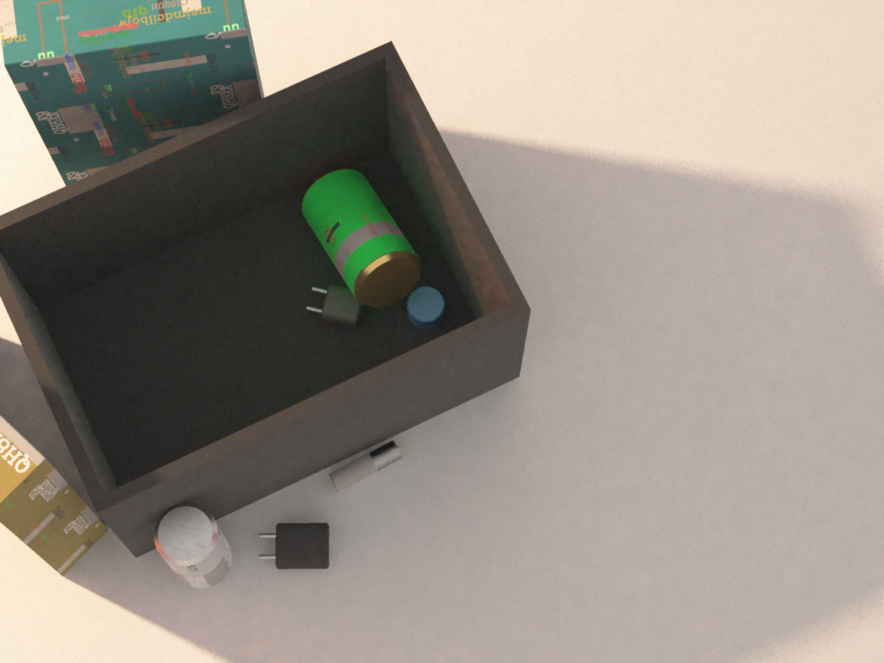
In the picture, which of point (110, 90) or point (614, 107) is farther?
point (614, 107)

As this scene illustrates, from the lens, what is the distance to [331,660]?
1781mm

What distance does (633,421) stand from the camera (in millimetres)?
1840

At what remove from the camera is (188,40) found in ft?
5.359

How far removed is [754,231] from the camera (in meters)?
1.889

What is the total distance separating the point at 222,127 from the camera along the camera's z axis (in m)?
1.679

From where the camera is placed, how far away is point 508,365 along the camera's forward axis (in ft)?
5.867

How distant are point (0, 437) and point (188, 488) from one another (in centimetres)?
19.3

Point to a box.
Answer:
(125, 72)

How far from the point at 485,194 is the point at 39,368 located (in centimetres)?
48.1

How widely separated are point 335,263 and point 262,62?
242 millimetres

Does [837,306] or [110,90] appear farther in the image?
[837,306]

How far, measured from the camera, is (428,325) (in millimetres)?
1847

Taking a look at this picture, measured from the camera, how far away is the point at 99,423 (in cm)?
183.4

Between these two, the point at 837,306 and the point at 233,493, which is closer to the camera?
the point at 233,493

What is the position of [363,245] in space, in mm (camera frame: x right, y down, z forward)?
(-69, -75, 1780)

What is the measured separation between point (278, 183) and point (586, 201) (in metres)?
0.287

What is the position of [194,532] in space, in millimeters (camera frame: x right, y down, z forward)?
(-203, 166, 1675)

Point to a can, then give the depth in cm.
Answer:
(193, 545), 167.2 cm
